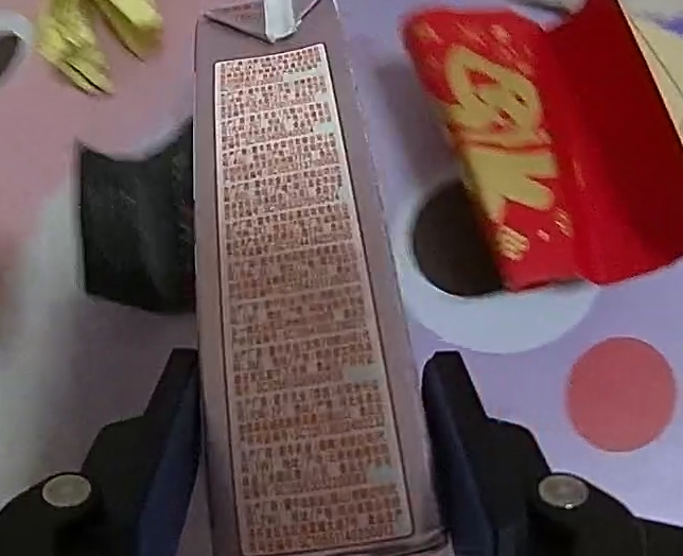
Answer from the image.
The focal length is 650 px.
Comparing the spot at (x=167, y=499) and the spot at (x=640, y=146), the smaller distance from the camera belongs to the spot at (x=167, y=499).
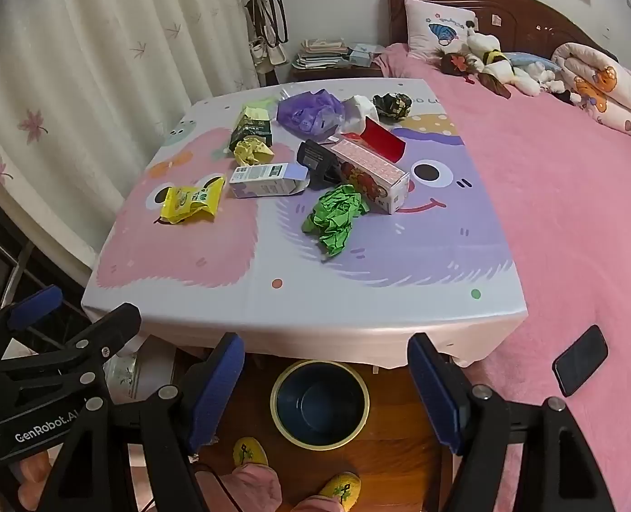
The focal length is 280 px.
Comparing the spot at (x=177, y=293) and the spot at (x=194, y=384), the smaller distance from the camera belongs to the spot at (x=194, y=384).
